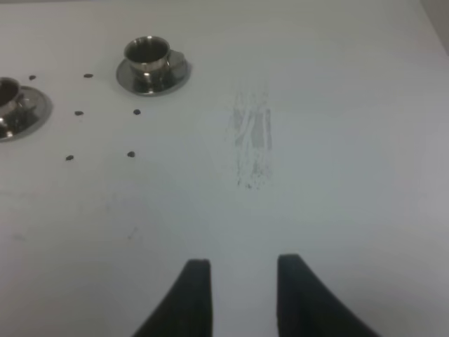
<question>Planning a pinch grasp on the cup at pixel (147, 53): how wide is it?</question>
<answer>Approximately 0.05 meters.</answer>
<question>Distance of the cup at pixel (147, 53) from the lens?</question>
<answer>Approximately 0.55 meters.</answer>
